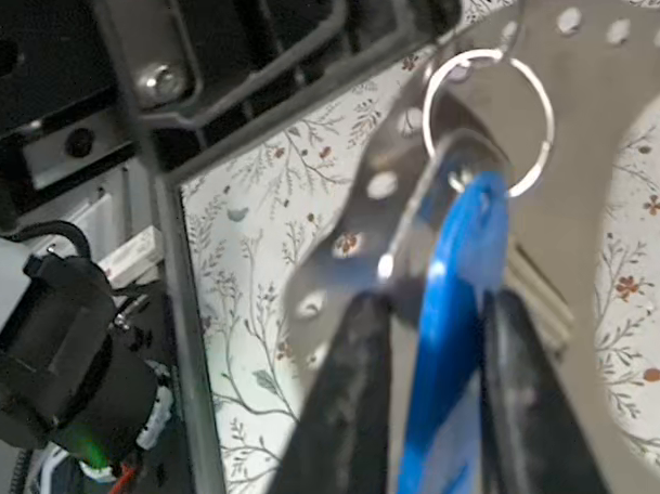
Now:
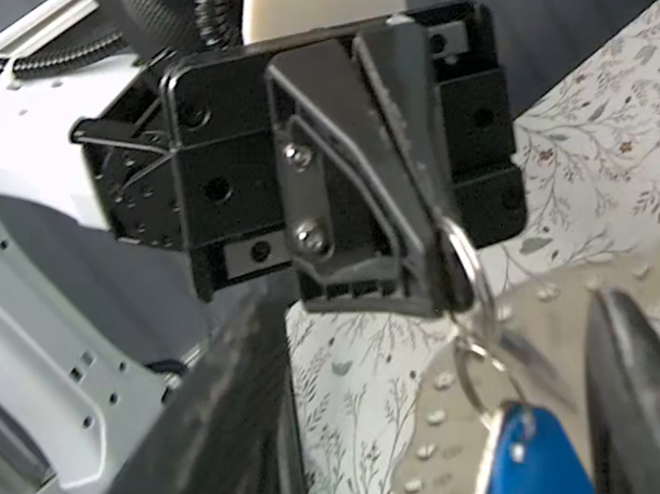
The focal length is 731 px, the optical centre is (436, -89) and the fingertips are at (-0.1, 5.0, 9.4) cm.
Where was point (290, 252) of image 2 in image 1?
[129, 128]
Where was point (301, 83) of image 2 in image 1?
out of view
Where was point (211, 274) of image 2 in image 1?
[9, 191]
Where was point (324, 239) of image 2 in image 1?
[186, 76]
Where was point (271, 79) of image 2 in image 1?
out of view
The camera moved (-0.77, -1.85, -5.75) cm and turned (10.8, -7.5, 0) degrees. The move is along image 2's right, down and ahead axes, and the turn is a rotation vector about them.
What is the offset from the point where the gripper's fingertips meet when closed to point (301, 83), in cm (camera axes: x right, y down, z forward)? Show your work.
In image 1: out of view, so can't triangulate
Depth ≈ 18.6 cm
Right of the camera ≈ -3.4 cm
Down from the camera ≈ 4.1 cm
From the fingertips = (right, down, depth) − fingertips = (-3.4, 4.1, 18.6) − (-0.1, 5.0, 9.4) = (-3.3, -0.9, 9.2) cm
If I closed now, would that point be between the fingertips? no
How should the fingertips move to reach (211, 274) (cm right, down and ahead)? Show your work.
In image 1: (9, 191)
Lens distortion: small
Corrected for the turn = (9, 191) rotated by (-10.8, 7.5, 0) degrees = (97, 337)
Disparity in x = 97 − 211 = -114 px
Pixels from centre = 97 − 436 = -339 px
Depth = (focal length × move right − pixels from centre × move ahead) ÷ disparity = (731 × (-0.77) − (-339) × (-5.75)) ÷ (-114) = (-562.87 − 1949.25) ÷ (-114) = -2512.12 ÷ (-114) = 22.0 cm
Right of the camera ≈ -6.7 cm
Down from the camera ≈ 10.2 cm
From the fingertips = (right, down, depth) − fingertips = (-6.7, 10.2, 22.0) − (-0.1, 5.0, 9.4) = (-6.6, 5.2, 12.6) cm
If I closed now, would that point be between the fingertips? no
